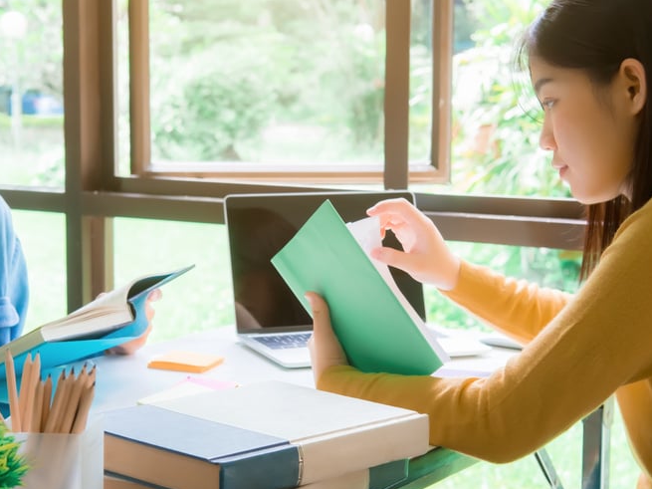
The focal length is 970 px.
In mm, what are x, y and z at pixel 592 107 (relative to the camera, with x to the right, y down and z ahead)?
(339, -174, 1242)

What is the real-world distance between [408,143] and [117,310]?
1150 millimetres

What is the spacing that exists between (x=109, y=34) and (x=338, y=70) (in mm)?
778

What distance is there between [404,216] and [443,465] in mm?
522

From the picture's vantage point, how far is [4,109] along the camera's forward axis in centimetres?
352

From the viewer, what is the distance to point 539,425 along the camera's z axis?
1.05 metres

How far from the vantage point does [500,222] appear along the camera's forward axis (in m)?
2.16

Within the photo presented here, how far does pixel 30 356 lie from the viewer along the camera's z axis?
105 cm

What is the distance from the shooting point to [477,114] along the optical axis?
282 cm

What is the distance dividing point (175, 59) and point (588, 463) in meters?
1.84

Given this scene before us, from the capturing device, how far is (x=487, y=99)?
9.19 ft

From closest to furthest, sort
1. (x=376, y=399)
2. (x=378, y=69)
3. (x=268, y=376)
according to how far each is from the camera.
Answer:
(x=376, y=399)
(x=268, y=376)
(x=378, y=69)

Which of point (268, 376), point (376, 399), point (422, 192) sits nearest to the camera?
point (376, 399)

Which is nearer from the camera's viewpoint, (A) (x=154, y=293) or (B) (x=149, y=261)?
(A) (x=154, y=293)

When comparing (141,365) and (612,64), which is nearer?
(612,64)

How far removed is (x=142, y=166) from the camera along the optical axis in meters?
2.80

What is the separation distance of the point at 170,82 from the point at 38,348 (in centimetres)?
204

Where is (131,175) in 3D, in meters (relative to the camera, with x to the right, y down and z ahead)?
(-0.56, -0.20, 2.77)

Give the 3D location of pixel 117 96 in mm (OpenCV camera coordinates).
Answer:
(-592, -422, 2755)

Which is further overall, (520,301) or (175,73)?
(175,73)

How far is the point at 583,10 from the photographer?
48.4 inches

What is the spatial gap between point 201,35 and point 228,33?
0.09m

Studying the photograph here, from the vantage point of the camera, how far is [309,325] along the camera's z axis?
1832 millimetres
